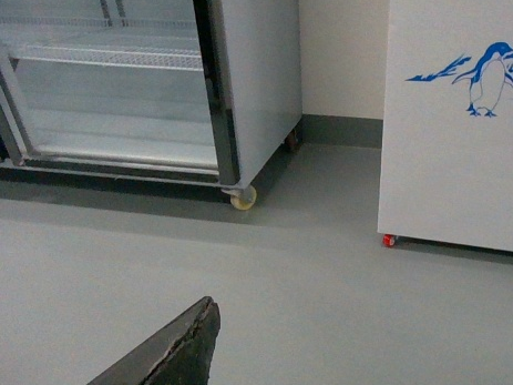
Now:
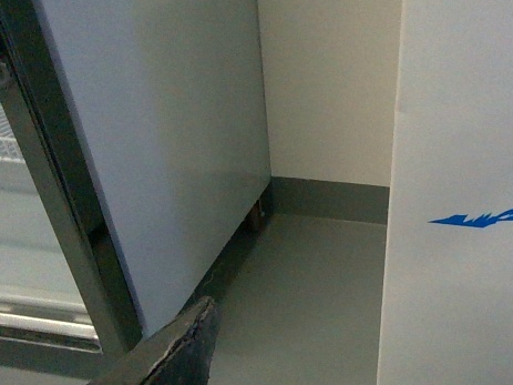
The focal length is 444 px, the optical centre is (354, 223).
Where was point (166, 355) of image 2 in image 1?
on the gripper
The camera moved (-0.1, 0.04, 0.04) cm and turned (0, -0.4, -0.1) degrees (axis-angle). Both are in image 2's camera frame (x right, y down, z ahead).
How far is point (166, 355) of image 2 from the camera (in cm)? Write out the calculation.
Match in image 1: it moves with the camera, so can't triangulate
Depth by eye ≈ 7.7 cm
